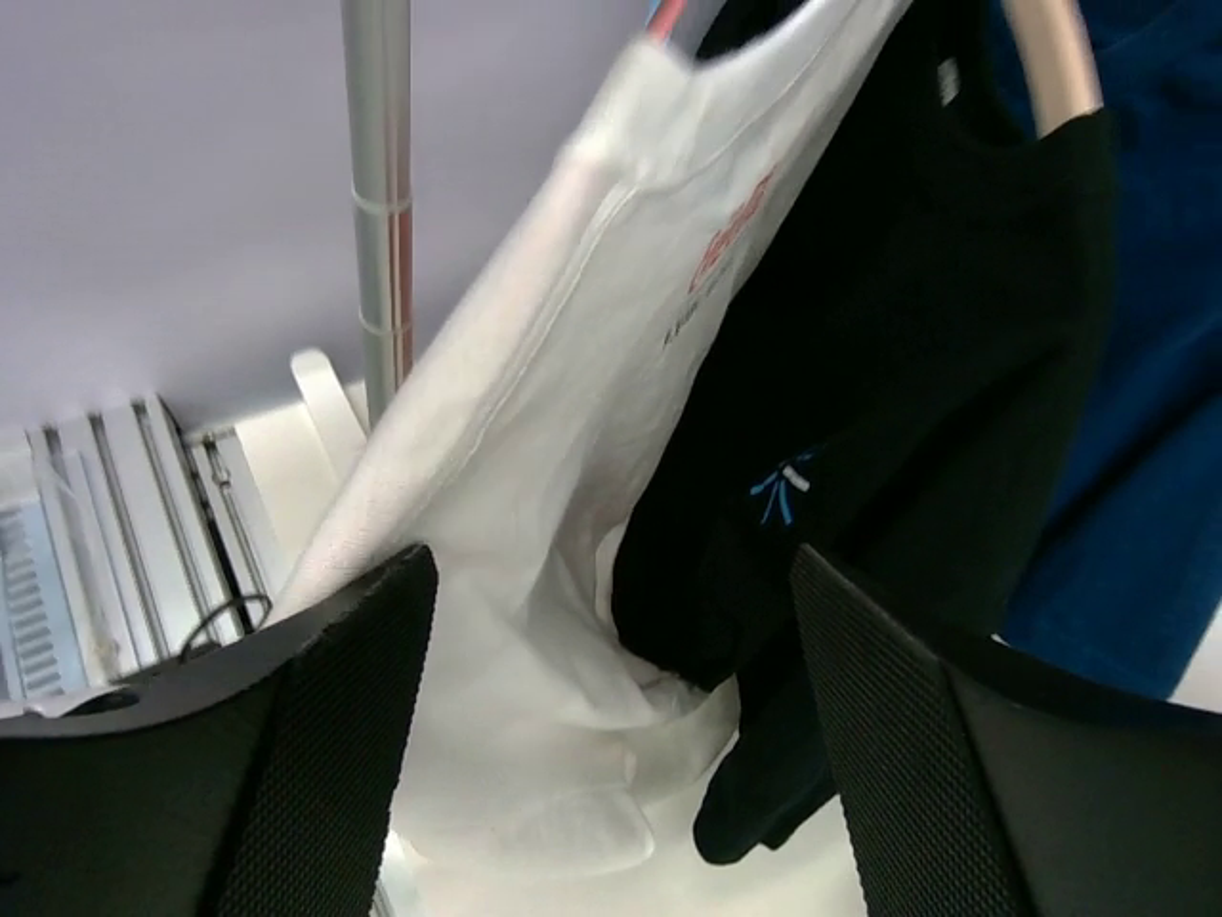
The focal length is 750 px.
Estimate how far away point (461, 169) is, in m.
0.543
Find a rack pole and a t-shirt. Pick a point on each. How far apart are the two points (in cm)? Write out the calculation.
Rack pole: pixel (388, 81), depth ≈ 23.6 cm
T-shirt: pixel (888, 392), depth ≈ 28.6 cm
Gap across the image ≈ 20.1 cm
Depth gap = 28.6 − 23.6 = 5.0 cm
Total distance = √(gap across the image² + depth gap²) = √(20.1² + 5.0²) = 20.7 cm
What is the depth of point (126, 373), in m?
0.545
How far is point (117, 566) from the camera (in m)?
0.502
